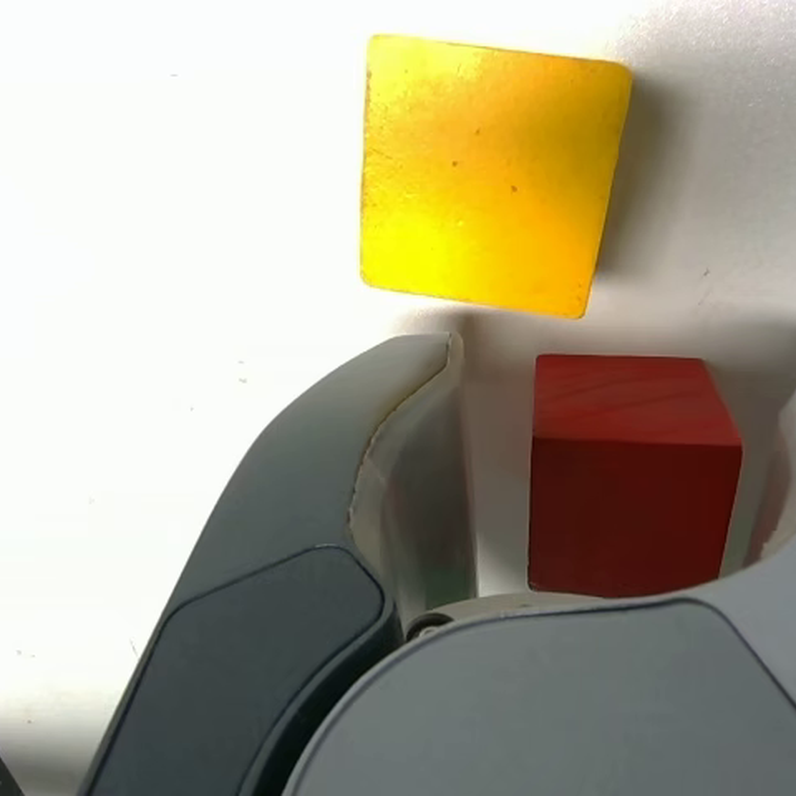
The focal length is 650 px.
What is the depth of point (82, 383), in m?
0.184
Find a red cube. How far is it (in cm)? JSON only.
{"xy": [634, 471], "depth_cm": 11.7}
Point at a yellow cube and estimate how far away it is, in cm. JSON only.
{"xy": [490, 174], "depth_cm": 10.4}
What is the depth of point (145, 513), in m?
0.204
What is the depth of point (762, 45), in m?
0.123
